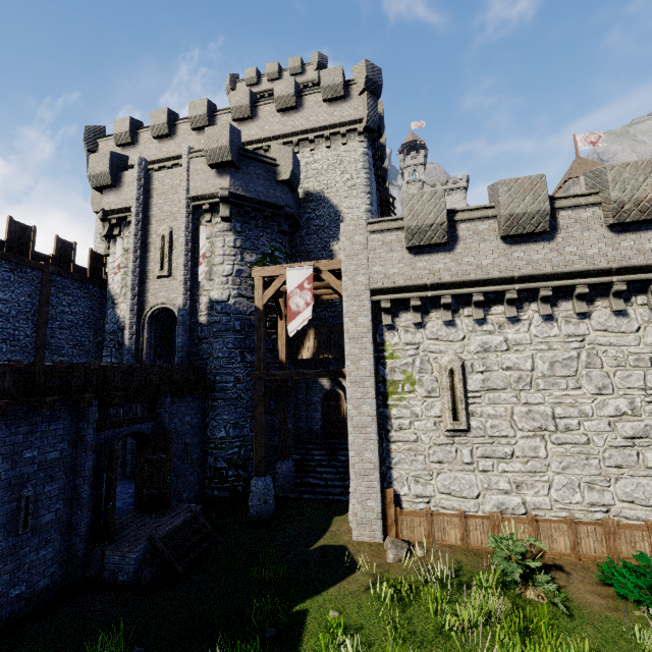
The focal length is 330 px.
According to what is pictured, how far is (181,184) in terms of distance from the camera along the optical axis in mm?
16531

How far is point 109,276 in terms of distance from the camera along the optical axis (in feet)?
57.4

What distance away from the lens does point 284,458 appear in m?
15.1

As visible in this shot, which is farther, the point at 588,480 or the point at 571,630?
the point at 588,480

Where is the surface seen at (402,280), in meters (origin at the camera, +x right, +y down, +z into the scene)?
(2.65, -1.56, 11.25)

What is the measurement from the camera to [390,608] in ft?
24.3

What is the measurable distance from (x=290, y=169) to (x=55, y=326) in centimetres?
1388

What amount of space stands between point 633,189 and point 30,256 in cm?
2385

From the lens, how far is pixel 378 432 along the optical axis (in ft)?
35.9

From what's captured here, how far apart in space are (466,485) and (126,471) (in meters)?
14.6

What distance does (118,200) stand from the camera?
1723 cm

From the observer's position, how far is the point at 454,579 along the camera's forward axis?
840cm

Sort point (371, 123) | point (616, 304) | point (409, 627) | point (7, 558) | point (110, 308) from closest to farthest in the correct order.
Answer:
point (409, 627), point (7, 558), point (616, 304), point (110, 308), point (371, 123)

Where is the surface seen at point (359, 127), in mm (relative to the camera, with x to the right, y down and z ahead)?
(1966, -11767, 19359)

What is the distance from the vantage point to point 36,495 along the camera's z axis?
797 centimetres

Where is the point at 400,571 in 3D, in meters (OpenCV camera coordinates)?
(2.02, 6.61, 8.80)

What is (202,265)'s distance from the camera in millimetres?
15797

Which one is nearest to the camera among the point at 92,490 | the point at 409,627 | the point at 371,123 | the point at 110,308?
the point at 409,627

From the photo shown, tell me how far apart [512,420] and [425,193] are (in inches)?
312

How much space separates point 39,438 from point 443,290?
39.9 ft

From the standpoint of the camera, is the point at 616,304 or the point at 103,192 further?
the point at 103,192

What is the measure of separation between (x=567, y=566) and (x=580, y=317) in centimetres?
722

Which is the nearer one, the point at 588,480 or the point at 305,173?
the point at 588,480
